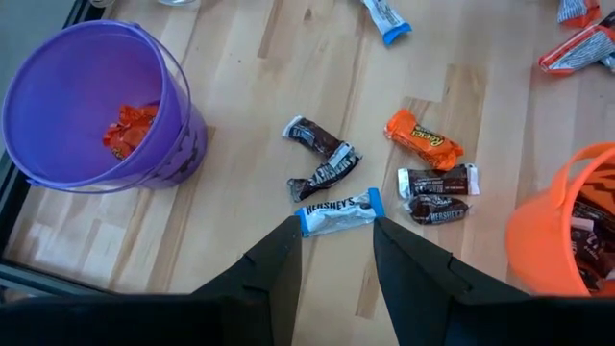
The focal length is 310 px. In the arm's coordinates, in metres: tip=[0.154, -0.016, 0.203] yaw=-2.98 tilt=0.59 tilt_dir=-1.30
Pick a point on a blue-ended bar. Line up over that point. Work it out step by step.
Blue-ended bar: at (337, 213)
Where the gripper would land: (336, 244)
Error right in the picture ≈ 0.002 m
Error up in the picture ≈ 0.029 m
Picture right, in the arm's axes = (cos(yaw), sin(yaw)) = (cos(-2.98), sin(-2.98)) = (-0.987, -0.161)
Picture up, in the arm's axes = (-sin(yaw), cos(yaw)) = (0.161, -0.987)
Move = error right * picture right + error up * picture up = 0.002 * (-0.987, -0.161) + 0.029 * (0.161, -0.987) = (0.003, -0.029) m
New position = tip + move = (0.154, -0.016) + (0.003, -0.029) = (0.157, -0.045) m
Distance to move = sqrt(0.003^2 + (-0.029)^2) = 0.029 m
Lined up before moving (within 0.02 m)? 0.029 >= 0.02, so no
